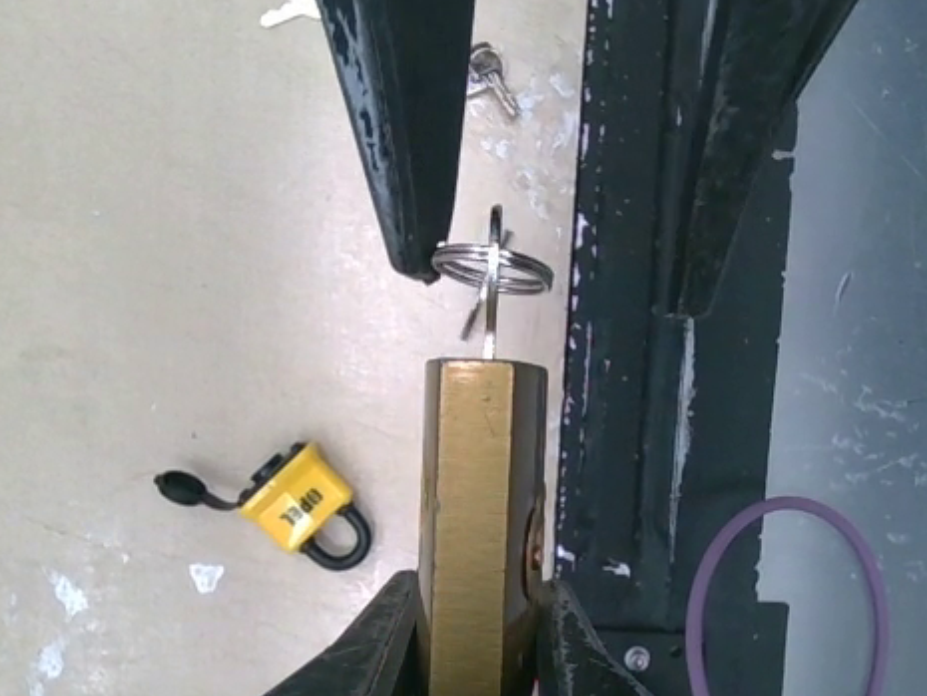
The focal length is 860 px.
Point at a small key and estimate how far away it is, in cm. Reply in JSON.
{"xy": [513, 112], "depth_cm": 43.4}
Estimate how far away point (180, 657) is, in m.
0.444
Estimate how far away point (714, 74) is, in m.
0.102
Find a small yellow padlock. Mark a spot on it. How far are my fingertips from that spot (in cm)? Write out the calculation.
Where the fingertips would meet: at (483, 595), depth ≈ 14.8 cm
Small yellow padlock: at (296, 495), depth ≈ 41.6 cm
Ahead = object depth - fingertip depth = 41.6 - 14.8 = 26.8 cm
Right of the fingertips ≈ -10.5 cm
Down from the fingertips ≈ -0.4 cm
Straight-line distance = √(ahead² + right² + down²) = √(26.8² + (-10.5)² + (-0.4)²) = 28.8 cm
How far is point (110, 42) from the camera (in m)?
0.420
